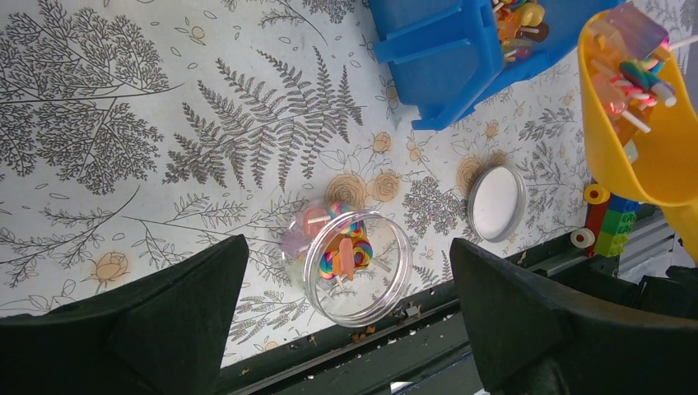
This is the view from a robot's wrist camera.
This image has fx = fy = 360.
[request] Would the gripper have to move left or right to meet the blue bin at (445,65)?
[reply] right
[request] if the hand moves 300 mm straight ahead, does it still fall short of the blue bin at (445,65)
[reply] no
